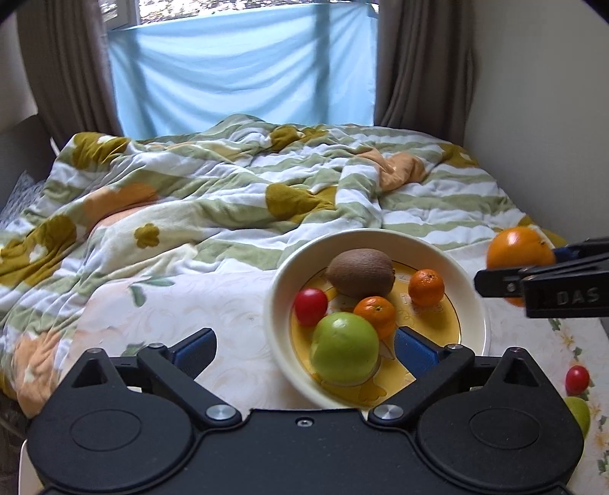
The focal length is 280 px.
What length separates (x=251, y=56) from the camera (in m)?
1.011

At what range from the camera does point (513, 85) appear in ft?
2.171

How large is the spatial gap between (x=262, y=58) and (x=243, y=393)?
4.370 feet

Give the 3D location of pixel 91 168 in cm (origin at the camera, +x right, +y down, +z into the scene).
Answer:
(-69.8, -32.2, 69.4)

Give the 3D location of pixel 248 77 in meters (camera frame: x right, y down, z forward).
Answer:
(-0.262, -0.872, 1.085)

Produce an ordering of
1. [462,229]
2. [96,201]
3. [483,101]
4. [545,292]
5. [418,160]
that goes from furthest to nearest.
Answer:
[483,101], [418,160], [96,201], [462,229], [545,292]

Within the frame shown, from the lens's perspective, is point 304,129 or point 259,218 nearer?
point 259,218

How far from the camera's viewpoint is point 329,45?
1002mm

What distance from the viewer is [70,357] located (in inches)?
8.21

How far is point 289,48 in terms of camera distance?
100.1cm

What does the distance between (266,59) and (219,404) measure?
1.380 m

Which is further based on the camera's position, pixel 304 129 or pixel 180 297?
pixel 304 129

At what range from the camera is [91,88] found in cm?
79.4

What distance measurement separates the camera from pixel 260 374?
0.712ft

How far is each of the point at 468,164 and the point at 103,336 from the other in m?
1.098

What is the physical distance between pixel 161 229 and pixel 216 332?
0.441 meters

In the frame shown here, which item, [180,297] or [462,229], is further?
[462,229]

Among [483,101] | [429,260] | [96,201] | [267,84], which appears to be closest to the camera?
[429,260]

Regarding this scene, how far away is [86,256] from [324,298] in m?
0.655

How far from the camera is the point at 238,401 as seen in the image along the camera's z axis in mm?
200

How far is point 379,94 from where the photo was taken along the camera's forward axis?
3.602ft

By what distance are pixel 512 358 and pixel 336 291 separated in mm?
194

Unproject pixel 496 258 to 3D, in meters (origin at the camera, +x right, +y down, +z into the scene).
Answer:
(0.126, -0.005, 0.156)
